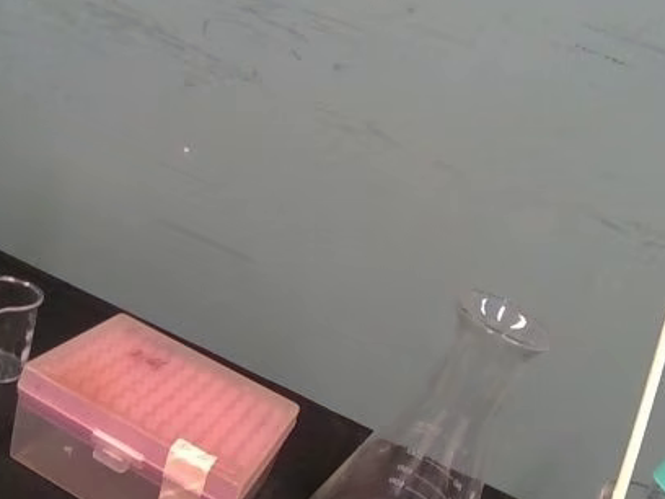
Of pixel x=585, y=336 and pixel x=113, y=219, the one with the larger depth is pixel x=113, y=219.
From the viewpoint of this photo, pixel x=594, y=336 is 63.2 cm away.
Along the camera's viewing axis, pixel x=95, y=80 is 69.9 cm out.
In the real scene, pixel x=95, y=80 and pixel x=585, y=336 are separated by 57.4 cm, point to point.
In terms of distance to the camera, between pixel x=88, y=276 and pixel x=273, y=114 the larger belongs to pixel x=88, y=276.
Pixel x=229, y=194 sits 69.1 cm from the camera.
